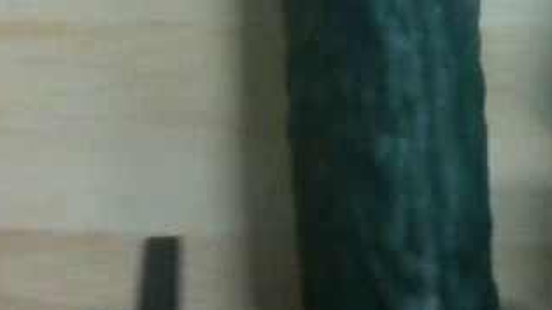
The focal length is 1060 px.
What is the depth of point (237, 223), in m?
0.222
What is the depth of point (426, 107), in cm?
18.2
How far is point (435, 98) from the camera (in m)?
0.183
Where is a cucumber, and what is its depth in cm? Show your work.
Pixel: (388, 130)
Edge pixels: (288, 59), (479, 45)
Apparent size = sqrt((479 - 288)^2 + (59 - 45)^2) = 192 px
Real size ≈ 3.4 cm
Distance from the camera = focal length * real size / apparent size = 1060 * 3.4 / 192 = 18.8 cm
